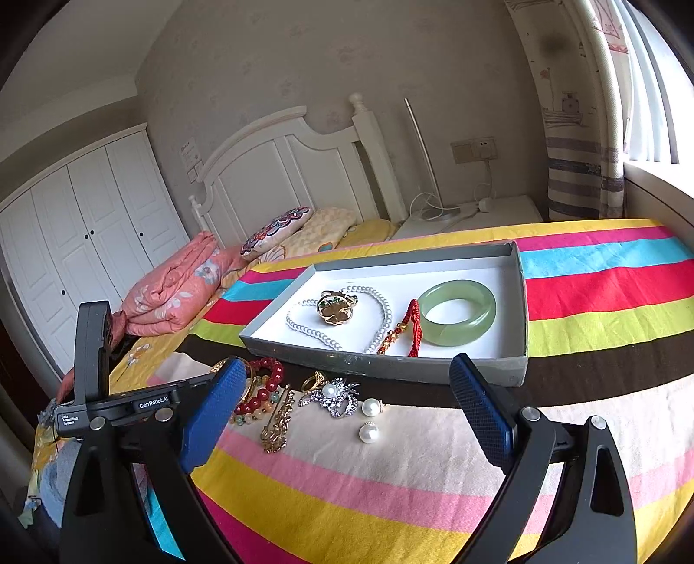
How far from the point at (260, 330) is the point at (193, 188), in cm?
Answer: 197.2 centimetres.
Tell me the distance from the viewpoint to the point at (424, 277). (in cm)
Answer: 31.7 centimetres.
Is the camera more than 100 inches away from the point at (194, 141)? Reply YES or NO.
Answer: NO.
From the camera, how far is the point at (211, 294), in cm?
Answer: 116.7 centimetres.
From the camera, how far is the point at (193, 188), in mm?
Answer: 1731 millimetres.
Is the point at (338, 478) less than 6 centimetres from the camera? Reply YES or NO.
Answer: NO.
